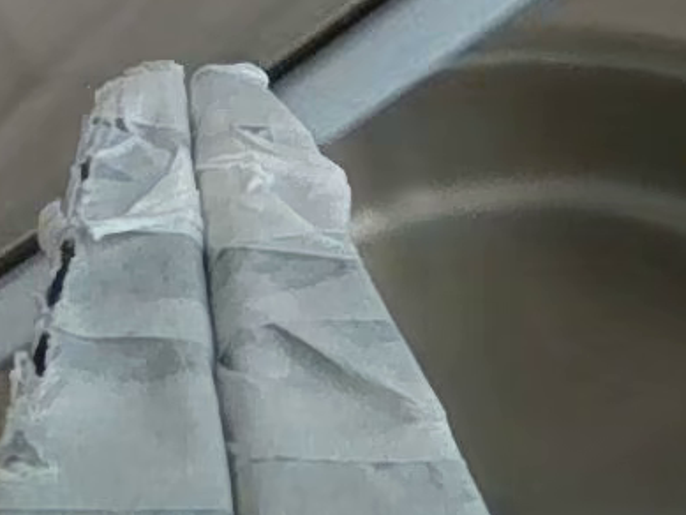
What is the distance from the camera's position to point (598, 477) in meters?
0.451

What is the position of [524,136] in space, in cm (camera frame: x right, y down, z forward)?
(6.6, -4.6, 45.8)

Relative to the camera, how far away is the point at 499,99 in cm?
45.0

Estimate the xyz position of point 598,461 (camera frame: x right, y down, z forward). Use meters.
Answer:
(0.089, 0.073, 0.453)

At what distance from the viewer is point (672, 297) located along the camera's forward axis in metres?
0.454

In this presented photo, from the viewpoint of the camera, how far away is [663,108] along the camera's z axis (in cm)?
42.5

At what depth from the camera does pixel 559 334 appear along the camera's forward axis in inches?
18.48

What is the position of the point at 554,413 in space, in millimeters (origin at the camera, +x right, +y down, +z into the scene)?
(75, 58, 463)

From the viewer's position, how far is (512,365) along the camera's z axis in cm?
47.3

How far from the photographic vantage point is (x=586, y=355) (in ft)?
1.526

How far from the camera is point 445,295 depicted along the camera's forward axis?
48.1 cm

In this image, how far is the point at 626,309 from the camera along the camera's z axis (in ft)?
1.517
